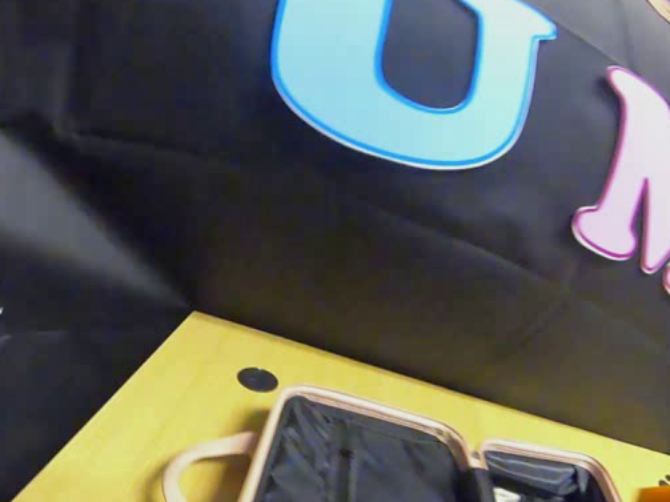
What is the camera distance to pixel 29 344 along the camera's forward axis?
47.8 cm

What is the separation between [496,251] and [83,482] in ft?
1.743

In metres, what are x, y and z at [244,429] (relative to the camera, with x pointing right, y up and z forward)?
(-0.094, -0.224, 0.426)

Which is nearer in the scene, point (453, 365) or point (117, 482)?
point (117, 482)

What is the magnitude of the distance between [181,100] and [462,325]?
47.8 cm

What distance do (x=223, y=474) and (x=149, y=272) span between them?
1.180 ft

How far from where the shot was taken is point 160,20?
0.378 meters

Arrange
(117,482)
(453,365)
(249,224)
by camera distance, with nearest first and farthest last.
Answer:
1. (117,482)
2. (249,224)
3. (453,365)

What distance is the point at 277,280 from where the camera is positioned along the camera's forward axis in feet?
1.900

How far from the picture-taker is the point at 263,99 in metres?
0.429

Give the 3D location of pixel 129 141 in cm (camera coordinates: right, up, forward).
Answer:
(-23.0, 16.0, 45.6)

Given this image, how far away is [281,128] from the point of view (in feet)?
1.467

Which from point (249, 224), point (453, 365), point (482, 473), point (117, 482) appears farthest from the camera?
point (453, 365)

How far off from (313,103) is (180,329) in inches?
16.06

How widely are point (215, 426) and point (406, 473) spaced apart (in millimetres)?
217

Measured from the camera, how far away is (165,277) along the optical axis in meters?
0.592

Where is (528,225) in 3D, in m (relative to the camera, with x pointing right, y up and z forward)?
(0.239, 0.046, 0.488)

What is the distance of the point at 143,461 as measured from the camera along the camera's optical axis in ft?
1.053

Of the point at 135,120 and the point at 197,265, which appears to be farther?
the point at 197,265

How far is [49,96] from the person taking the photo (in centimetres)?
40.9

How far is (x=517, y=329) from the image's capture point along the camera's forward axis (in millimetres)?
571

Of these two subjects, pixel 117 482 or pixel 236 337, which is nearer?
pixel 117 482

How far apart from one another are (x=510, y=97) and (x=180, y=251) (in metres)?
0.481
